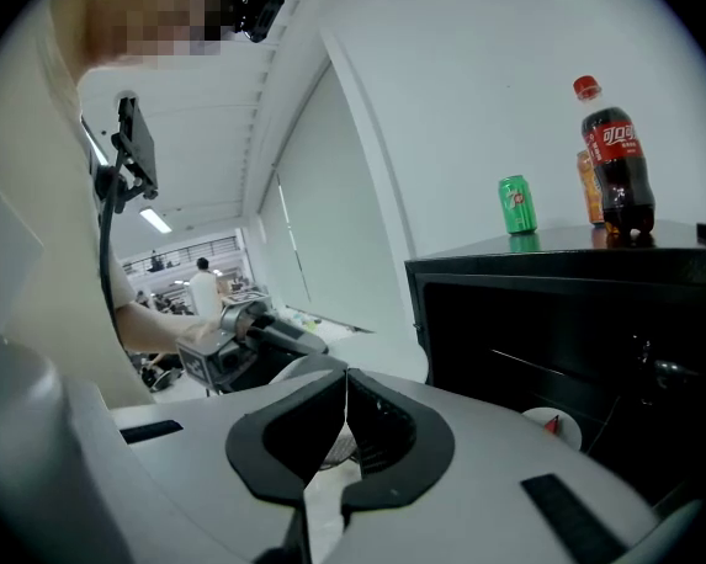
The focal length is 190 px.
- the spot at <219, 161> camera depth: 1943mm.
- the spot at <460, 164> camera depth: 465mm.
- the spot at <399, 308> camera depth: 1150mm.
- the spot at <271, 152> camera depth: 1876mm.
